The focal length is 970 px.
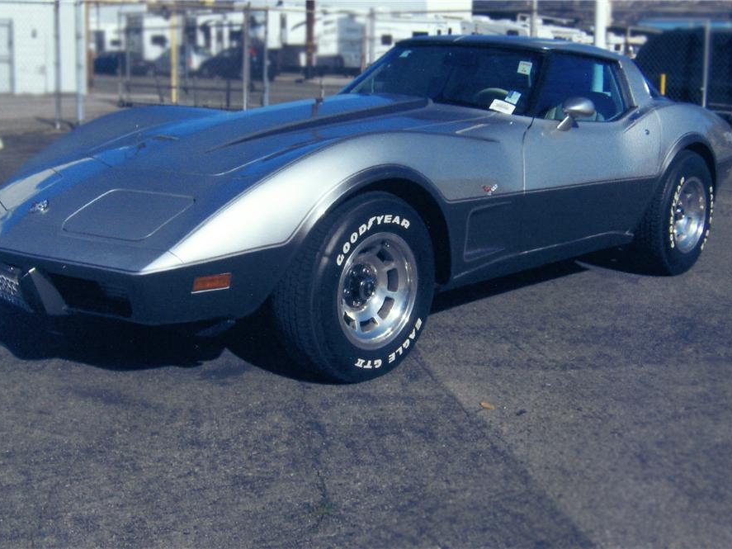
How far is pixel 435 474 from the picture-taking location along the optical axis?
10.2 feet

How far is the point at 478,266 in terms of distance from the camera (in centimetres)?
438

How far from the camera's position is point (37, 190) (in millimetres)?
4064

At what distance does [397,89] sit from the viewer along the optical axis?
5224 millimetres

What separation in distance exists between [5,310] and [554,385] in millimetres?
2889

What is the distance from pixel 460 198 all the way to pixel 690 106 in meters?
2.50

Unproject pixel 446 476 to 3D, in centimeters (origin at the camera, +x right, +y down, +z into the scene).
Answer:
(26, 65, 310)

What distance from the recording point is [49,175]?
165 inches

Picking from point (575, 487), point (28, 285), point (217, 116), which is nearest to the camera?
point (575, 487)

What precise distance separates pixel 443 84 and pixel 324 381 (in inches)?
75.9

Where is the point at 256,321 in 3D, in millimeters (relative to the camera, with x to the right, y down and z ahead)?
(-501, 215, 4420)

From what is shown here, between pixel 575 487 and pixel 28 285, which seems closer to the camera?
pixel 575 487

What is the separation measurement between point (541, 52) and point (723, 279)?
6.02 ft

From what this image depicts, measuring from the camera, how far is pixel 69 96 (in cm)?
2456

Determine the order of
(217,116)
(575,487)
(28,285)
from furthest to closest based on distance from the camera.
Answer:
(217,116)
(28,285)
(575,487)

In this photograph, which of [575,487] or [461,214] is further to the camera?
[461,214]

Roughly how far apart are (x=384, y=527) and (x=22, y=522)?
3.53 ft

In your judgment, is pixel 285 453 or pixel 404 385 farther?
pixel 404 385

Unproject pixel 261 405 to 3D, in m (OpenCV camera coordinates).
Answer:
(-0.40, 0.51, 3.74)

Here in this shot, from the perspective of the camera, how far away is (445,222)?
13.6 feet

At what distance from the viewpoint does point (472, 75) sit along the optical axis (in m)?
5.06

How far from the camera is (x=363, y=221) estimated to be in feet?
12.4

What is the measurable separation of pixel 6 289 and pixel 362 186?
4.79 feet
